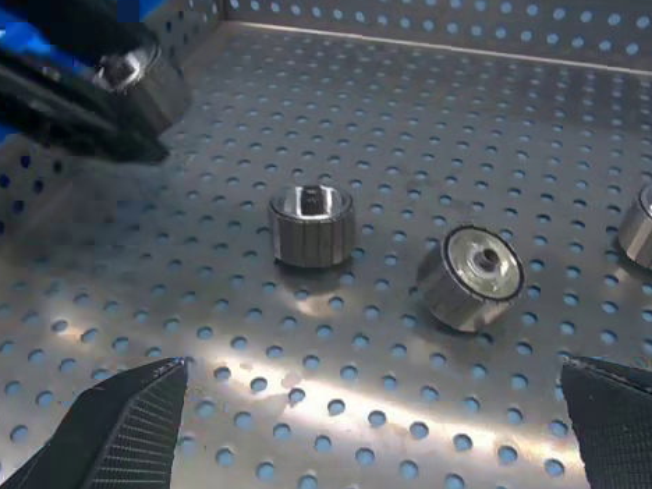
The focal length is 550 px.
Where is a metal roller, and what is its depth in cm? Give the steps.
Location: (471, 276)
Opposite edges: (434, 314), (506, 242)
Span in pixels = √((506 - 434)² + (314 - 242)²) = 102 px
Real span ≈ 4.2 cm
Distance = focal length · real span / span in pixels = 550 · 4.2 / 102 = 22.6 cm
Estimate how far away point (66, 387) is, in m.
0.22
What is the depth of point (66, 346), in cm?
23.0
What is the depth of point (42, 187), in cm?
28.0
